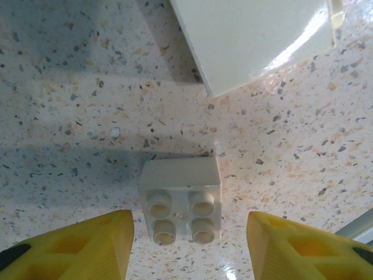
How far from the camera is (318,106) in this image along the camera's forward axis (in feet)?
0.287

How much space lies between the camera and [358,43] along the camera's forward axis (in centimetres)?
7.6

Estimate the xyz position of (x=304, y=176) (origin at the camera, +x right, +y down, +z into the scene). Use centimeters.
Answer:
(5.5, 1.7, 10.4)

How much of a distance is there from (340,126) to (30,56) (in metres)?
0.121

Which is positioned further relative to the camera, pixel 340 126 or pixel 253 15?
pixel 340 126

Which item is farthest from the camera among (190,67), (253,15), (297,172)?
(297,172)

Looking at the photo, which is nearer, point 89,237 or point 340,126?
point 89,237

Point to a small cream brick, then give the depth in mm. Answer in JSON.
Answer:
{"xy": [182, 201], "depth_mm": 87}

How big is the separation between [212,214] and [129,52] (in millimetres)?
69

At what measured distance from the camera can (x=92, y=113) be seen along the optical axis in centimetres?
9.0

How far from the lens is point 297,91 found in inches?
3.34

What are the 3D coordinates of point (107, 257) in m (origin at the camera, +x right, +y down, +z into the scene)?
(-0.023, 0.035, 0.067)

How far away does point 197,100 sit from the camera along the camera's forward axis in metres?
0.087

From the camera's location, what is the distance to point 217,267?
140mm

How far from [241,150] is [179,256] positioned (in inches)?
3.17

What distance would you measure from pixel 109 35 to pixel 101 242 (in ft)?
0.215

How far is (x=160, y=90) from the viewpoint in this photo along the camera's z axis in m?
0.085

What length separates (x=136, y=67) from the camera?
8.1 centimetres
